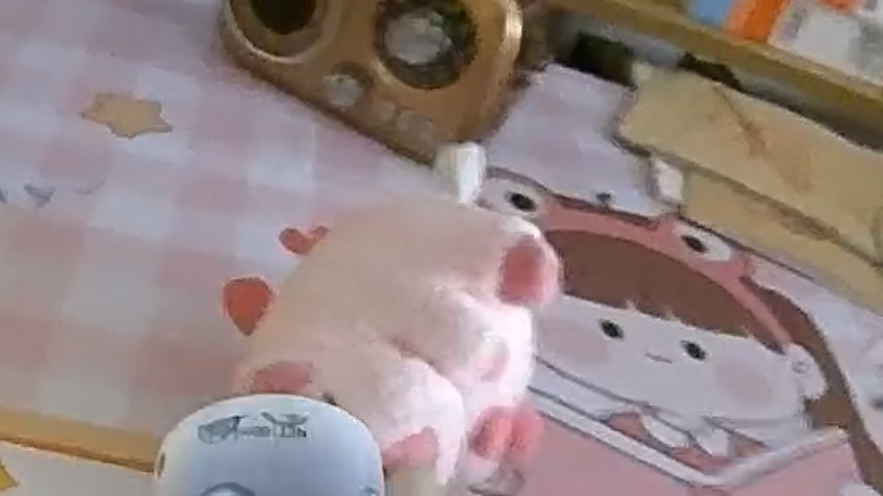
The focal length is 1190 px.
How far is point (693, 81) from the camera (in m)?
0.629
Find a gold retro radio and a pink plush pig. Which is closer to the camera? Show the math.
Gold retro radio: at (363, 10), depth ≈ 46.4 cm
Pink plush pig: at (408, 311), depth ≈ 29.4 cm
Comparison: 29.4 < 46.4
Closer: pink plush pig
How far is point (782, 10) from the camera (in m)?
0.617
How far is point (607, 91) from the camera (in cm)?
60.6
